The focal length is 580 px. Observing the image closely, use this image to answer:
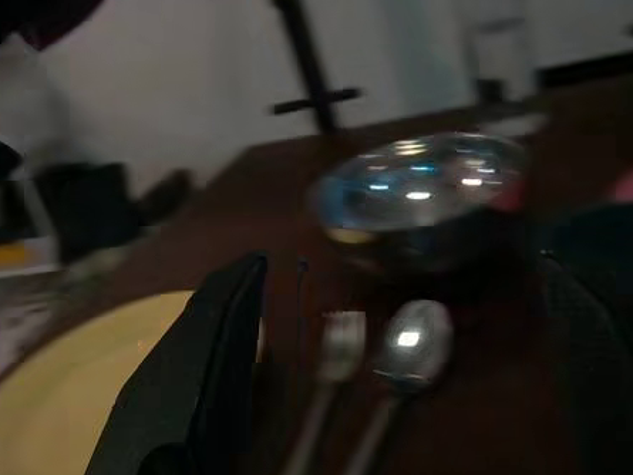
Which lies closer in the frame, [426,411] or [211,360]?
[211,360]

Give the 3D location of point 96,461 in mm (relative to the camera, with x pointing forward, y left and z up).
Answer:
(71, 26, -26)

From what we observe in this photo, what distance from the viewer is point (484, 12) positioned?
1.910 feet

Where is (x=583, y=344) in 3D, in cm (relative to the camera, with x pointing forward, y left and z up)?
(9.0, -4.2, -1.7)

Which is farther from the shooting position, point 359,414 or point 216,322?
point 359,414

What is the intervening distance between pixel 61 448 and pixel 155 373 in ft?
1.099

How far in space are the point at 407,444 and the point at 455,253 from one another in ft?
0.421

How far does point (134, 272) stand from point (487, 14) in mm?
454

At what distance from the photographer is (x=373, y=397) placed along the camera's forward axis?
1.124 feet

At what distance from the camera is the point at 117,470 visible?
0.068 m

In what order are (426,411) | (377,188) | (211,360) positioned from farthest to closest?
1. (377,188)
2. (426,411)
3. (211,360)

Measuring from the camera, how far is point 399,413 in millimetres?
325

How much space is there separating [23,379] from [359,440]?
0.857ft

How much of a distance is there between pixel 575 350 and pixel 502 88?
57.2 centimetres

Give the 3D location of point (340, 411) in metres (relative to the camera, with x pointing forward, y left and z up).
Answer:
(0.341, -0.014, -0.099)

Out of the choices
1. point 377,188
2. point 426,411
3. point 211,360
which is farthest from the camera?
point 377,188

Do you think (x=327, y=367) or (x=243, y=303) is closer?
(x=243, y=303)

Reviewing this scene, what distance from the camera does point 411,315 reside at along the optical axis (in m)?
0.373

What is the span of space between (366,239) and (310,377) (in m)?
0.095

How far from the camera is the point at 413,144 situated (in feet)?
1.602

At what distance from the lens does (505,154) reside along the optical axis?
44.1cm

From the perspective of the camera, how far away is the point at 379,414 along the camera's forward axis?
32.9 cm

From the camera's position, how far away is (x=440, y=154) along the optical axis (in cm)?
47.8
